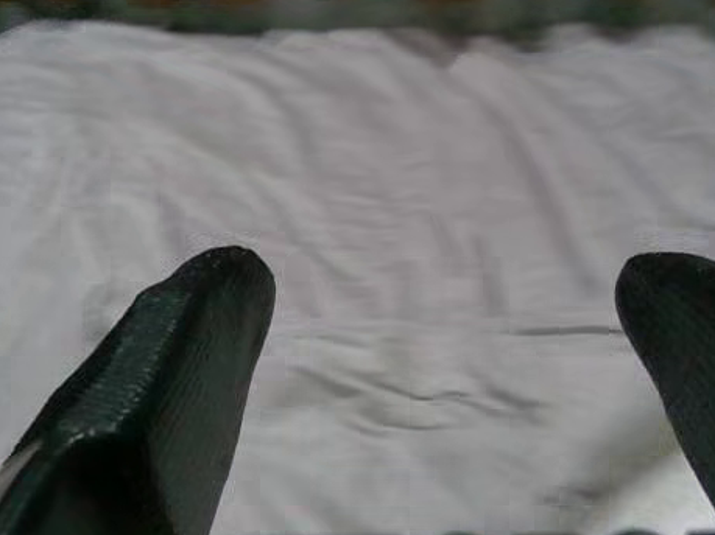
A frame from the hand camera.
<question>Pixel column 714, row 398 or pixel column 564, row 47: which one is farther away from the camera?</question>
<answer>pixel column 564, row 47</answer>
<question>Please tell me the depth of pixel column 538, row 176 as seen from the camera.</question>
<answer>0.668 m</answer>
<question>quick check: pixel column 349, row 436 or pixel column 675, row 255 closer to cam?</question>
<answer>pixel column 675, row 255</answer>
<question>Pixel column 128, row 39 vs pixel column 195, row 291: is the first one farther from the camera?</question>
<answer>yes</answer>
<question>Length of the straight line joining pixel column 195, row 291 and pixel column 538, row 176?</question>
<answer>0.633 m</answer>
